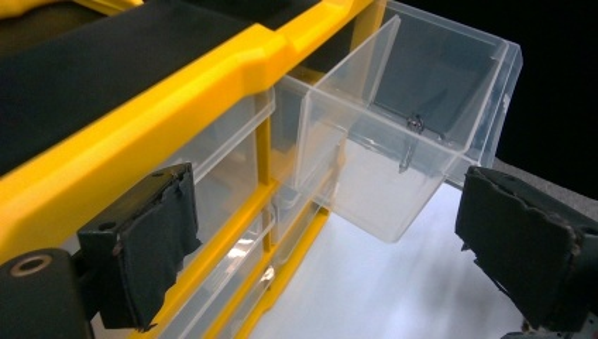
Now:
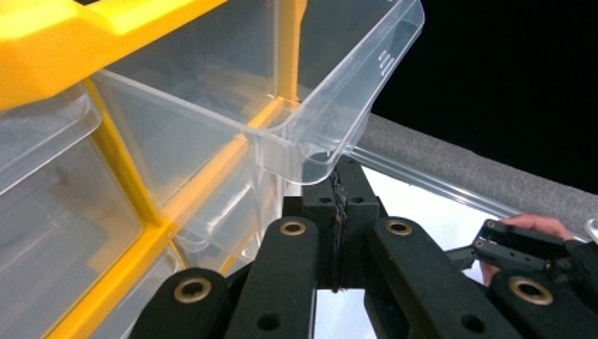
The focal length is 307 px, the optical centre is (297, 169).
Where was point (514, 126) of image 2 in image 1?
[541, 135]
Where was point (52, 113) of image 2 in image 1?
[259, 99]
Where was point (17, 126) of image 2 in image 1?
[246, 106]
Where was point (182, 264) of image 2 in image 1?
[272, 219]
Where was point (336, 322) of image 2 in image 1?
[368, 293]
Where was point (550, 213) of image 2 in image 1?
hidden
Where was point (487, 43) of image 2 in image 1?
[521, 51]
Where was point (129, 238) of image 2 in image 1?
[250, 191]
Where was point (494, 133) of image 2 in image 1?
[520, 141]
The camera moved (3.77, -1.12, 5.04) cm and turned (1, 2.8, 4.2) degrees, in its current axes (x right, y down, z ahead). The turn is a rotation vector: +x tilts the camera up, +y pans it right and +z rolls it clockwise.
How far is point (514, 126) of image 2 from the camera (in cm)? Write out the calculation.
In image 1: (541, 135)
Lens distortion: small
Without the rotation = (541, 135) rotated by (-1, -2.8, -4.2) degrees = (514, 125)
Shift in y = 125 - 126 = -1 px, too small to triangulate
Estimated depth ~ 108.5 cm
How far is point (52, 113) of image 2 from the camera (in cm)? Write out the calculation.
In image 1: (259, 99)
Lens distortion: small
Without the rotation = (259, 99) rotated by (-1, -2.8, -4.2) degrees = (239, 108)
Shift in x = 239 - 52 = 187 px
Pixels from centre = 239 - 297 = -58 px
Depth = (focal length * move right - pixels from centre * move ahead) / shift = (307 * 3.77 - (-58) * 5.04) / 187 = (1157.39 - (-292.32)) / 187 = 1449.71 / 187 = 7.8 cm
